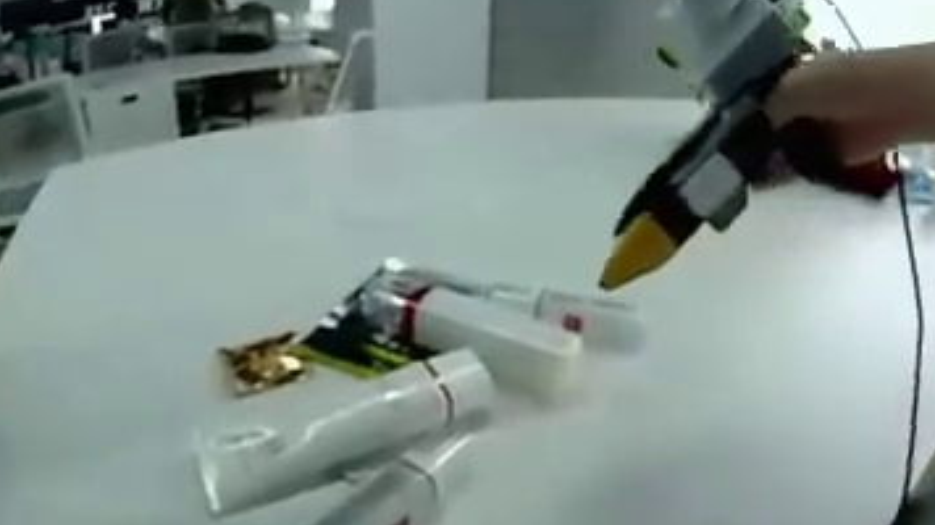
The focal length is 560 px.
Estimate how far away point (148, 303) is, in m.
0.49
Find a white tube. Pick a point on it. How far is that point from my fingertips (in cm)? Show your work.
Where the fingertips would meet: pixel (393, 512), depth ~ 12.4 cm
White tube: pixel (284, 442), depth ~ 33.3 cm
Forward = object depth - fingertip depth = 33.3 - 12.4 = 20.9 cm
Right of the fingertips ~ -7.2 cm
Down from the fingertips ~ 3.9 cm
Distance = sqrt(forward**2 + right**2 + down**2) = sqrt(20.9**2 + (-7.2)**2 + 3.9**2) = 22.4 cm
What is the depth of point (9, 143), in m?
1.52
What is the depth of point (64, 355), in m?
0.42
